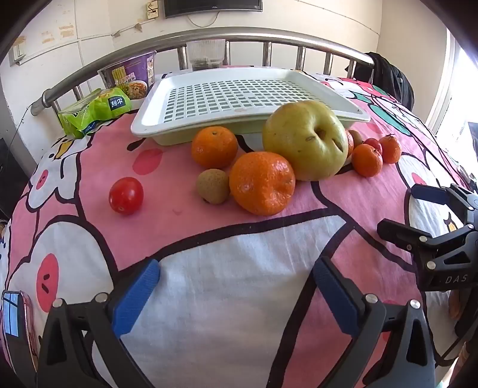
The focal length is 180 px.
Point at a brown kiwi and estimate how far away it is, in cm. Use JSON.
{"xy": [212, 186], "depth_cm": 13.0}
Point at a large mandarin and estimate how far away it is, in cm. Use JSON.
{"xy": [262, 183], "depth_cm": 10.7}
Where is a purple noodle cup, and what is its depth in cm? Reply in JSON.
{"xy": [131, 74], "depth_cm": 24.1}
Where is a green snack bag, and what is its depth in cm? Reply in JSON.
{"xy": [92, 110], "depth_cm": 20.8}
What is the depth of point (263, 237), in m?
0.12
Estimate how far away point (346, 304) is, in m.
0.06
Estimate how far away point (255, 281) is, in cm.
10.6
